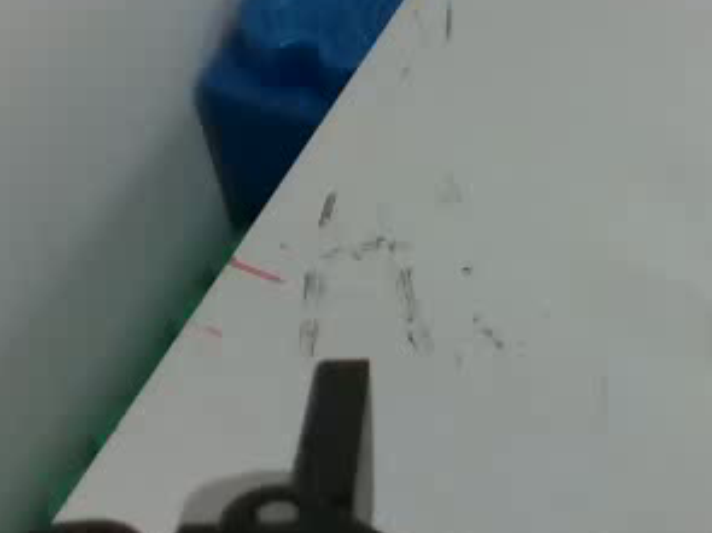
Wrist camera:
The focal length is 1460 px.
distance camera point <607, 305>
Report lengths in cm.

Approx. 73.6cm

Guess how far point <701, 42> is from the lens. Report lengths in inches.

Approx. 32.8in

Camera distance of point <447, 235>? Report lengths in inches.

Approx. 30.5in

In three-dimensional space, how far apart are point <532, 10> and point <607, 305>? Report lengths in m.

Approx. 0.216m

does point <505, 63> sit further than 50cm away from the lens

Yes

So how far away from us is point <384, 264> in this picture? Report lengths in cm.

Approx. 77.0cm

